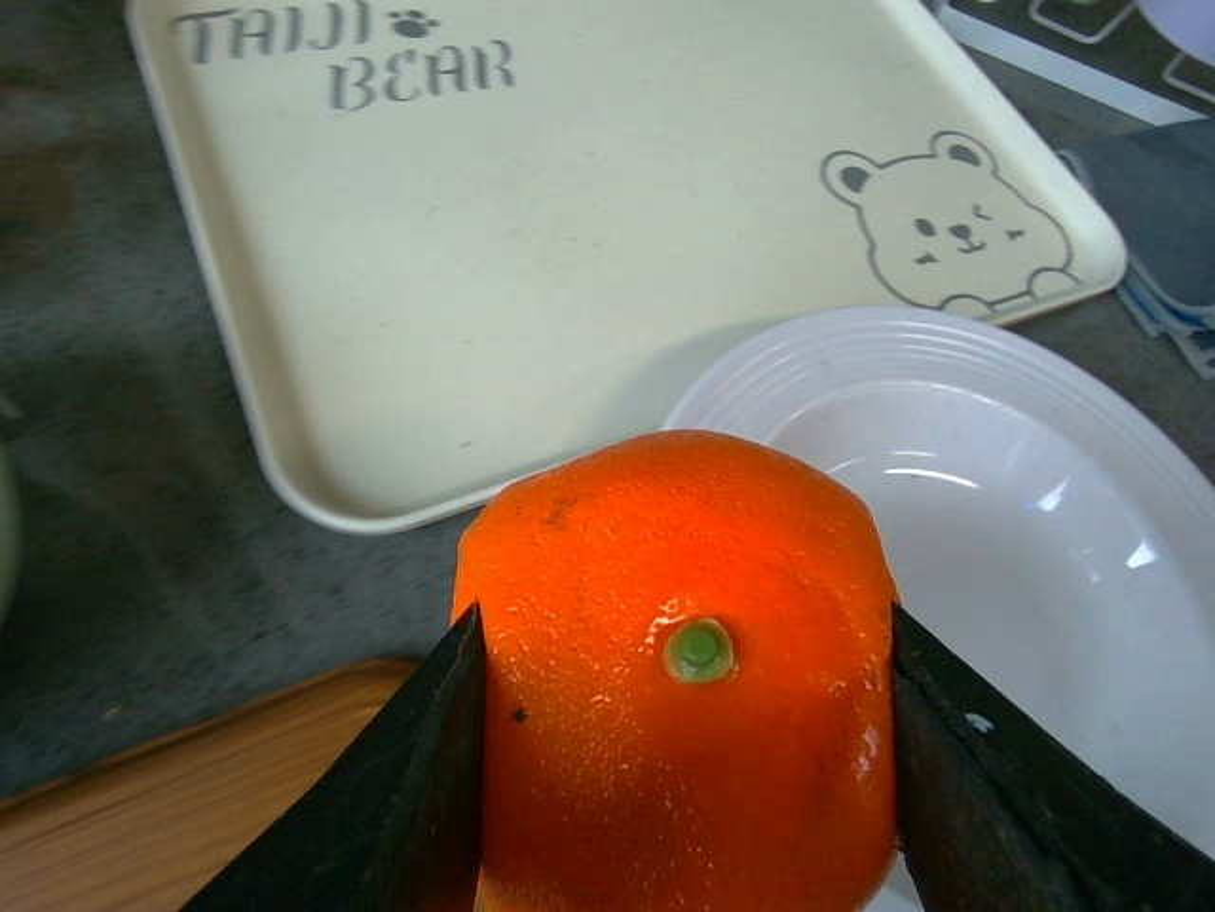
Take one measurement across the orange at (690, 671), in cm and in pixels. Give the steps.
True size ≈ 4.7 cm
Opposite edges: (489, 673), (889, 670)
Apparent size = √((889 − 489)² + (673 − 670)²) = 400 px
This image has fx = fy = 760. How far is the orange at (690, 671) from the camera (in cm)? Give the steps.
Depth = focal length × true size / apparent size = 760 × 4.7 / 400 = 8.9 cm
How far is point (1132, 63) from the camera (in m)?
0.404
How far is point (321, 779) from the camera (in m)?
0.069
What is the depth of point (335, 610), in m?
0.208
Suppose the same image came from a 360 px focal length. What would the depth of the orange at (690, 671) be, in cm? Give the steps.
Depth = focal length × true size / apparent size = 360 × 4.7 / 400 = 4.2 cm
